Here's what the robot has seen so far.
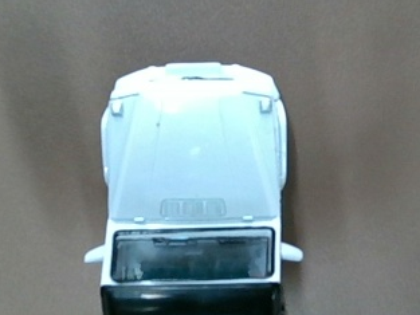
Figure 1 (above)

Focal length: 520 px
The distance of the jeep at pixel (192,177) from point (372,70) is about 7 cm.
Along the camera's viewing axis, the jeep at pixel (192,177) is 14 cm out.
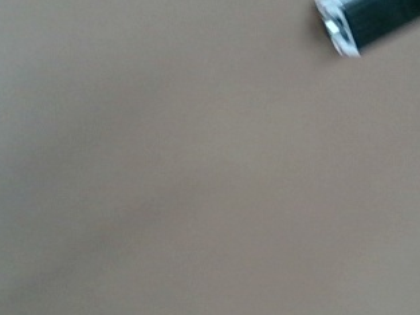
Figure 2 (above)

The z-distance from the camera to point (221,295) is 55 cm.
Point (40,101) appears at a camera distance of 45 cm.
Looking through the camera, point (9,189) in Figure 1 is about 17 cm away.
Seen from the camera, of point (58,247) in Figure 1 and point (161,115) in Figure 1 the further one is point (58,247) in Figure 1.
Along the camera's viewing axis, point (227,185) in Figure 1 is 14 cm out.
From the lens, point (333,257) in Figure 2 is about 54 cm away.
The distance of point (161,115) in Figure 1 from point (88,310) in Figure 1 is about 8 cm.
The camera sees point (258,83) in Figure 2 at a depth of 47 cm.
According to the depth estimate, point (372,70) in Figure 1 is 16 cm from the camera.
